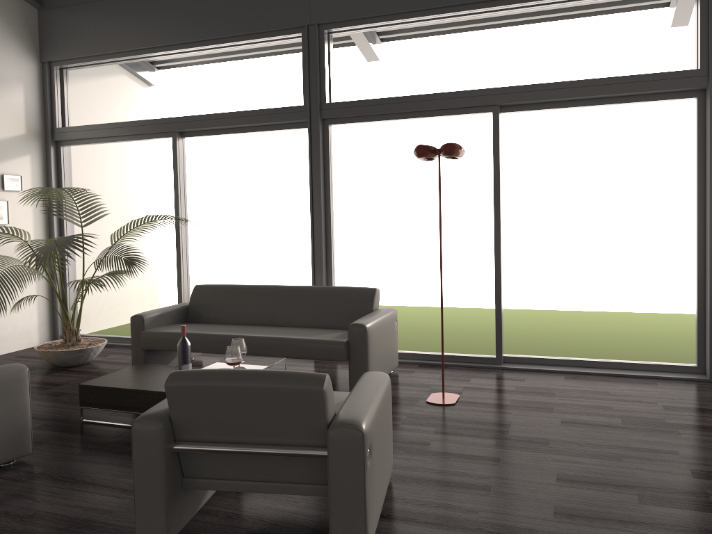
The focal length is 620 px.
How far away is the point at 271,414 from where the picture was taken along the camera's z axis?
2.36m

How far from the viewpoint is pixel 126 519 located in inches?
107

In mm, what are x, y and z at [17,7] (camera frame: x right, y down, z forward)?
(-3541, -2457, 6436)

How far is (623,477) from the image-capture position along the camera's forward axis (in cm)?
302

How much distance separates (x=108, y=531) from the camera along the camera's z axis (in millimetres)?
2606

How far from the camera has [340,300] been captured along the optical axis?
17.0 ft

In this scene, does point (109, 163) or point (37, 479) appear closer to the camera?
point (37, 479)

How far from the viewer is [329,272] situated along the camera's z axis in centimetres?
576

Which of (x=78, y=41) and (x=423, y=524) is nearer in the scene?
(x=423, y=524)

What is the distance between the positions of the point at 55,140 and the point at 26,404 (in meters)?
4.18

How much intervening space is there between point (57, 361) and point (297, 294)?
89.0 inches

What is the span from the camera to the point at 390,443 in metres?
2.92

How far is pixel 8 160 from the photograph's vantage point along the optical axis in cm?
633

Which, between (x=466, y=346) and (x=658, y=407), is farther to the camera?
(x=466, y=346)

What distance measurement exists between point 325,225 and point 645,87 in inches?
114

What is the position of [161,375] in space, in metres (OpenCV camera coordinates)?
(-1.33, 0.91, 4.23)

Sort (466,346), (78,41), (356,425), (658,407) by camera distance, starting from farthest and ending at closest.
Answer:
(78,41) → (466,346) → (658,407) → (356,425)

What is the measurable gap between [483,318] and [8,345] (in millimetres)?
5345

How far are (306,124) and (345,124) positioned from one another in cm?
42

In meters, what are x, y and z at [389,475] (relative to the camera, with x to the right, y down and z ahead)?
(0.15, 1.08, 2.87)

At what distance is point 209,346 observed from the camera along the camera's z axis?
190 inches

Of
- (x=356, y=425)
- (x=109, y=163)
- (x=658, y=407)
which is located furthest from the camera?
(x=109, y=163)

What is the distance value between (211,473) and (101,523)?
61 cm
